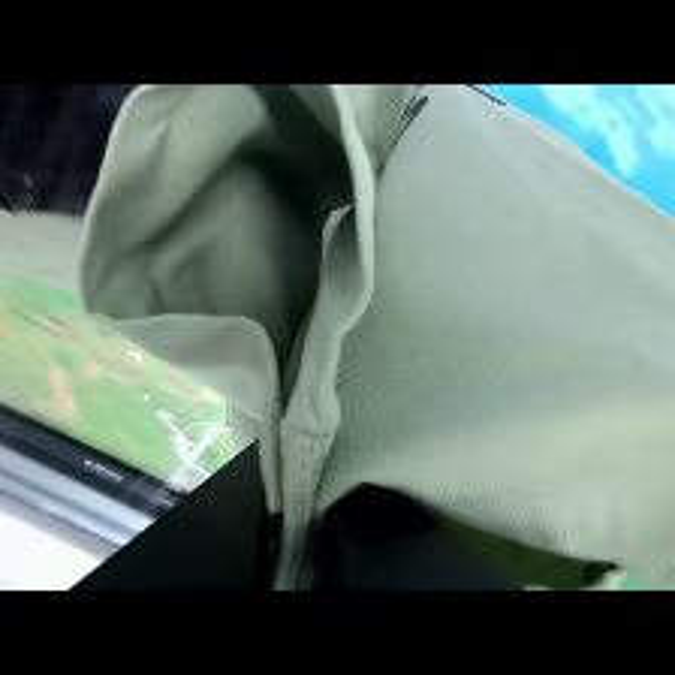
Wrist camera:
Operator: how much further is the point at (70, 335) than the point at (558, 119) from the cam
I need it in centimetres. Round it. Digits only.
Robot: 13
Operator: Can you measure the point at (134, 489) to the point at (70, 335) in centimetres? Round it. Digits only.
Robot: 13
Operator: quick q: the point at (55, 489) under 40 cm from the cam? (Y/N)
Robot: N
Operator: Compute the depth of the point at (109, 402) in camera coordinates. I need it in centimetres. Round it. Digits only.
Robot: 52
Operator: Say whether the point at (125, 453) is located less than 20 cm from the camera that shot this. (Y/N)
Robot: N
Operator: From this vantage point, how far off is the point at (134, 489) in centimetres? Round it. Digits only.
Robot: 54
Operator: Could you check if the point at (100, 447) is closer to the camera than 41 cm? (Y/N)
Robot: N
